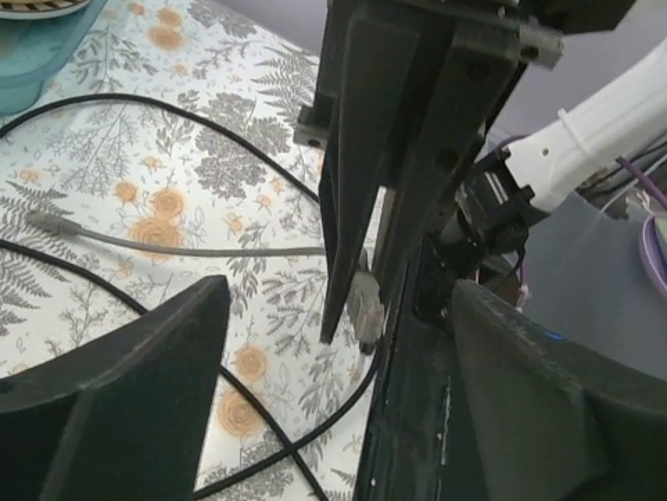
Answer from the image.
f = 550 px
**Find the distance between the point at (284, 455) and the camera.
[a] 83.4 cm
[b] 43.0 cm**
[b] 43.0 cm

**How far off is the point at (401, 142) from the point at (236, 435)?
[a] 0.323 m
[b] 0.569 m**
[a] 0.323 m

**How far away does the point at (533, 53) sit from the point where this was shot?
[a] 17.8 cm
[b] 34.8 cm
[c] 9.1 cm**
[a] 17.8 cm

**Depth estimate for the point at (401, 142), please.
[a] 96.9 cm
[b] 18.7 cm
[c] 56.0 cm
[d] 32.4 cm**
[b] 18.7 cm

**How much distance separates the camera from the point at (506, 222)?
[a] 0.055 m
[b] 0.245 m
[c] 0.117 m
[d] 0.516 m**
[d] 0.516 m

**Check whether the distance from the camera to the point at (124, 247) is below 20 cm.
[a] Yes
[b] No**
[b] No

